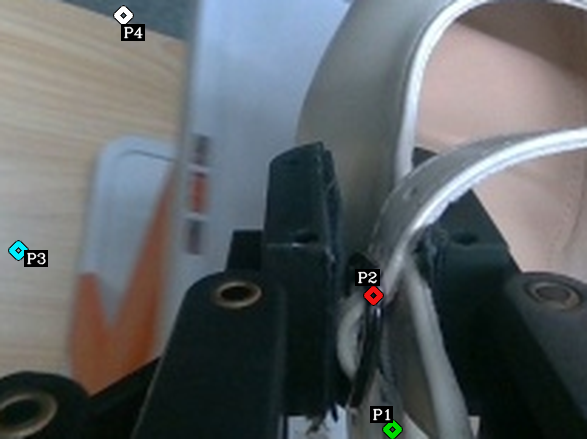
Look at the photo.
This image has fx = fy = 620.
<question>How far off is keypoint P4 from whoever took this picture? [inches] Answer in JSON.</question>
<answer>{"estimate_in": 43.7}</answer>
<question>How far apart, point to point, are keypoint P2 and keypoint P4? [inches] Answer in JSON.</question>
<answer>{"estimate_in": 45.0}</answer>
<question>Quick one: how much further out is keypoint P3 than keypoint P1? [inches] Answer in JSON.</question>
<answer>{"estimate_in": 8.8}</answer>
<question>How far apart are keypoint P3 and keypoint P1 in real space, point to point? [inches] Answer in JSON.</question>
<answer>{"estimate_in": 10.6}</answer>
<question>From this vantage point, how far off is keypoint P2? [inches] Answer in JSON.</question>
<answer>{"estimate_in": 3.4}</answer>
